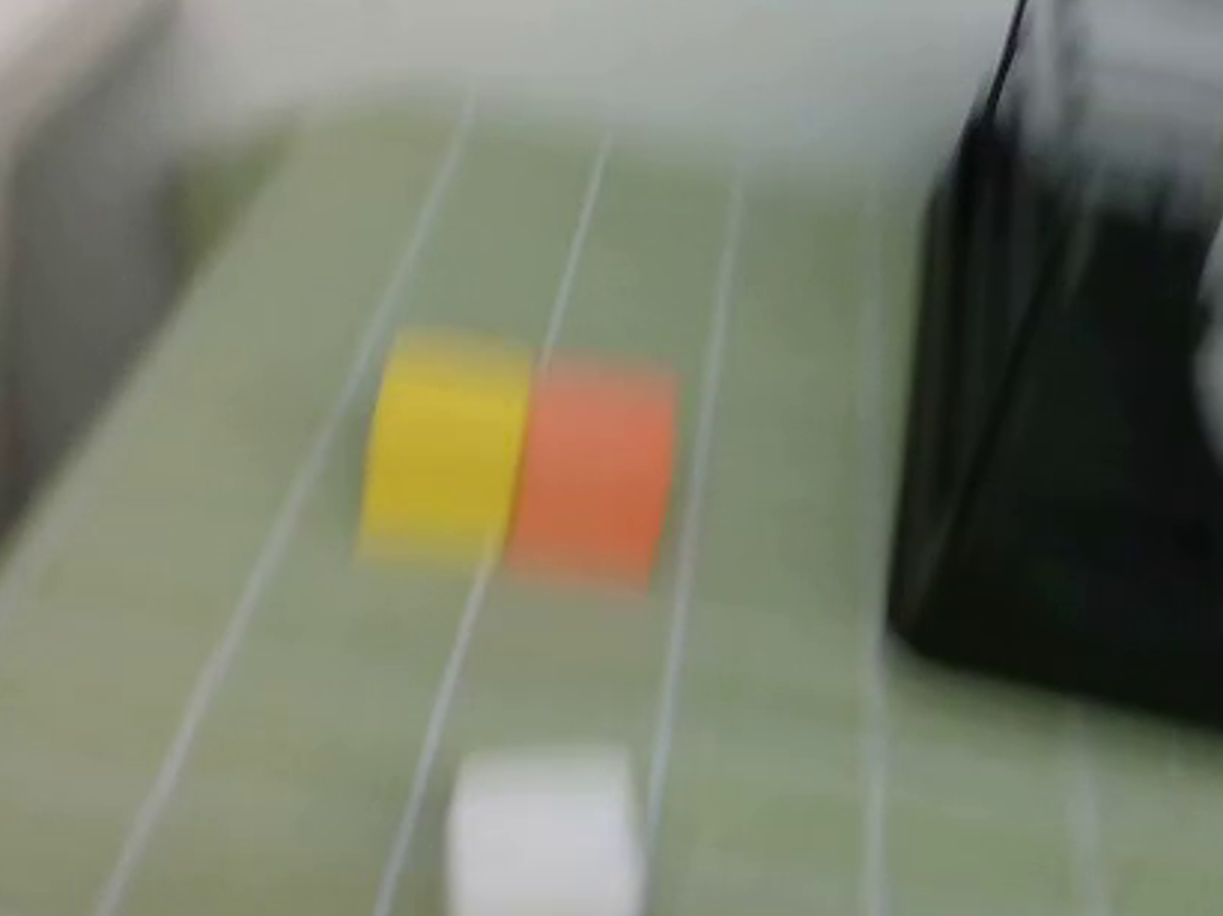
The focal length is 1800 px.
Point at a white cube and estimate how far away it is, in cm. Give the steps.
Pixel: (544, 827)
Edges: (448, 883), (642, 883)
Size in pixels = 642 − 448 = 194 px
Physical size ≈ 3.7 cm
Distance from the camera = focal length × physical size / size in pixels = 1800 × 3.7 / 194 = 34.3 cm
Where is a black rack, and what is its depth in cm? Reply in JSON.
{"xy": [1087, 553], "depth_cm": 45.8}
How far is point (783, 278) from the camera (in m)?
0.63
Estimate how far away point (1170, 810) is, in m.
0.44
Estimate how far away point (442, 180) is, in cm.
64.3
